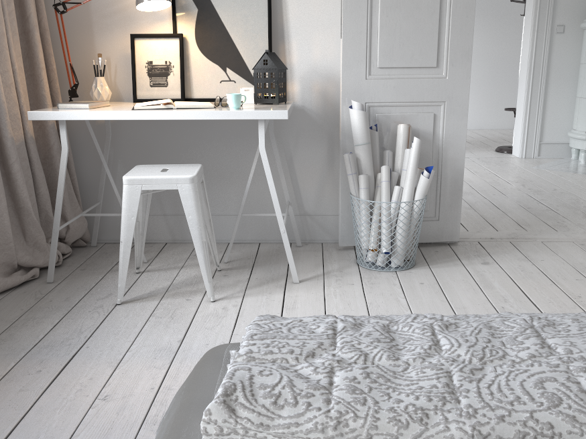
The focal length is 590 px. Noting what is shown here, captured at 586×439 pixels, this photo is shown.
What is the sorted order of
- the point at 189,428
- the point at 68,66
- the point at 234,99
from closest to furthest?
the point at 189,428 < the point at 234,99 < the point at 68,66

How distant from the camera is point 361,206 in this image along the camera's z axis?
9.15ft

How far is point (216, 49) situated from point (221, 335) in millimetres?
1525

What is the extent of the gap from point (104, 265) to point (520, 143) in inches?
185

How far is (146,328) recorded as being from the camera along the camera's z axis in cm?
225

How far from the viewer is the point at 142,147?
10.6 feet

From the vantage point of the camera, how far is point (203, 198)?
109 inches

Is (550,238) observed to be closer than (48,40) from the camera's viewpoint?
No

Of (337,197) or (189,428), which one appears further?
(337,197)

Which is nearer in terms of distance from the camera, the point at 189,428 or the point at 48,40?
the point at 189,428

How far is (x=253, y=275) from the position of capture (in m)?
2.81

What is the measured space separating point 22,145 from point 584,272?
2.68 m

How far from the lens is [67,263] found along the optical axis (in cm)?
302

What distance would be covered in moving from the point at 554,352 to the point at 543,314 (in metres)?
0.19

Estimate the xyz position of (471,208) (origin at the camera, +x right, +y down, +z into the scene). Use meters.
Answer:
(1.22, -0.08, 4.07)

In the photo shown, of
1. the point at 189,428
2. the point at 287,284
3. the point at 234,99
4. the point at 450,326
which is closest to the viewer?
the point at 189,428

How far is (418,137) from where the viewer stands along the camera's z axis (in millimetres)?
3058

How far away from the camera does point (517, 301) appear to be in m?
2.46

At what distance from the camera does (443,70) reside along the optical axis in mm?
2996

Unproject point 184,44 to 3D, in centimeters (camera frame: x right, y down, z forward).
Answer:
(-55, -88, 301)

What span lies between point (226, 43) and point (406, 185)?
3.76ft

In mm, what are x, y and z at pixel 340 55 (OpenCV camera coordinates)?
(235, -802, 2930)

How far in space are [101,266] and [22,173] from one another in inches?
23.4
